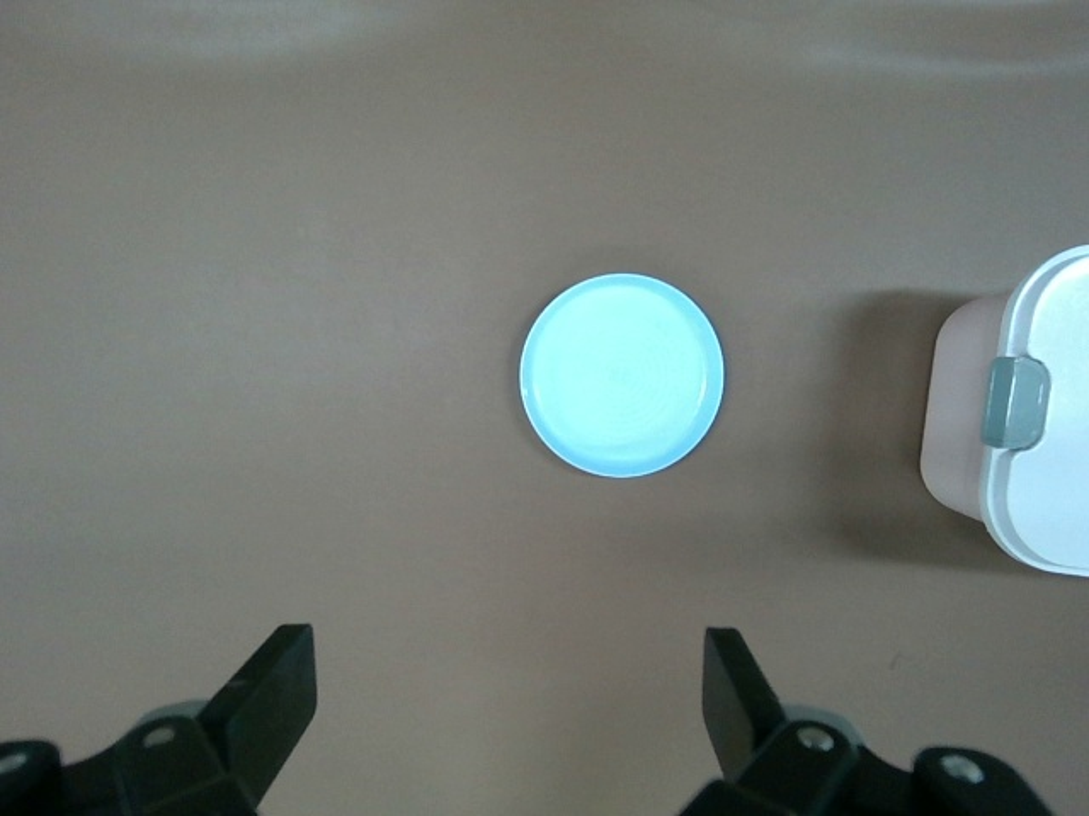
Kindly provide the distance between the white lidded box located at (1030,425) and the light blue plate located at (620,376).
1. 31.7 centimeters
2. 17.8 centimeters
1
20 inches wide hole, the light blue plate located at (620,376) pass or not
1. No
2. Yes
2
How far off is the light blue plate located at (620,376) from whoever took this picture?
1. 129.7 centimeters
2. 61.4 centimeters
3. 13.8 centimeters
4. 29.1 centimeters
2
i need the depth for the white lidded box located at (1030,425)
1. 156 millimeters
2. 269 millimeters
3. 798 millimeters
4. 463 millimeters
4
